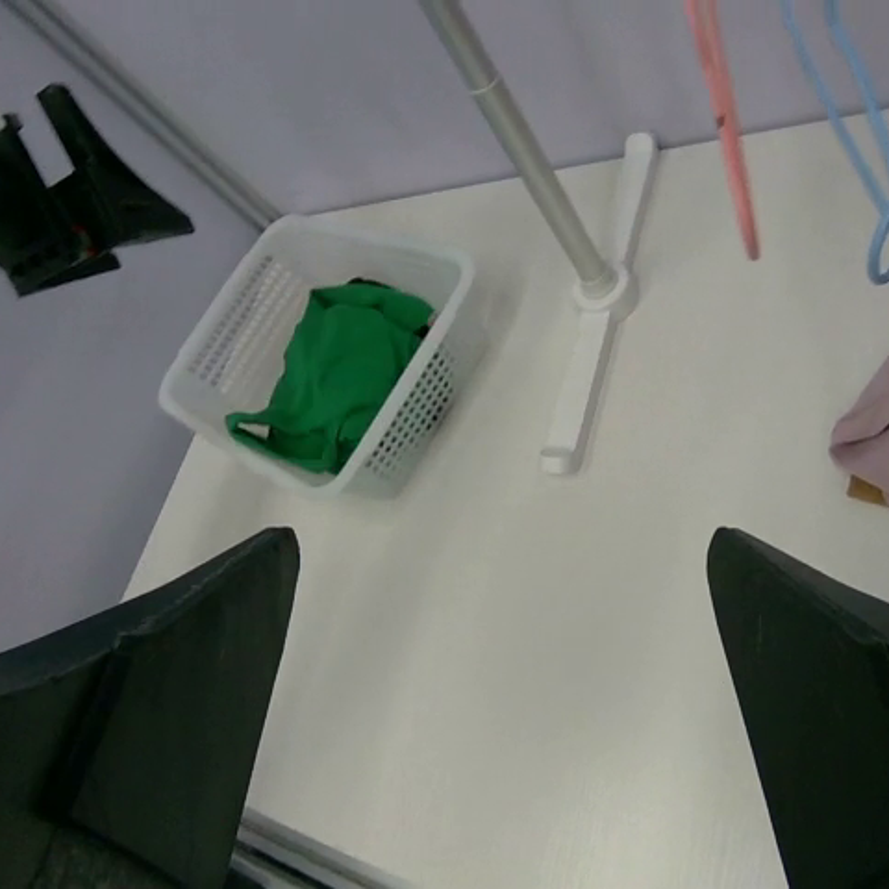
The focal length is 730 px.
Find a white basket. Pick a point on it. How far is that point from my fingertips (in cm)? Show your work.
Where the fingertips would meet: pixel (500, 547), depth ≈ 14.9 cm
White basket: pixel (228, 365), depth ≈ 84.2 cm
Forward = object depth − fingertip depth = 84.2 − 14.9 = 69.3 cm
Right of the fingertips ≈ -32.5 cm
Down from the fingertips ≈ -12.0 cm
Distance = √(forward² + right² + down²) = √(69.3² + (-32.5)² + (-12.0)²) = 77.5 cm
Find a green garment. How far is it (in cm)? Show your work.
Position in the image: (360, 332)
Edges: (276, 456), (385, 286)
Span in the image = √((385 − 276)² + (456 − 286)²) = 202 px
Real span ≈ 19.9 cm
Distance from the camera = focal length × real span ÷ span in the image = 730 × 19.9 ÷ 202 = 71.9 cm
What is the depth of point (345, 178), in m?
0.921
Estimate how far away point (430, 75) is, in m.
0.729
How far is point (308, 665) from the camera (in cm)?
66.7
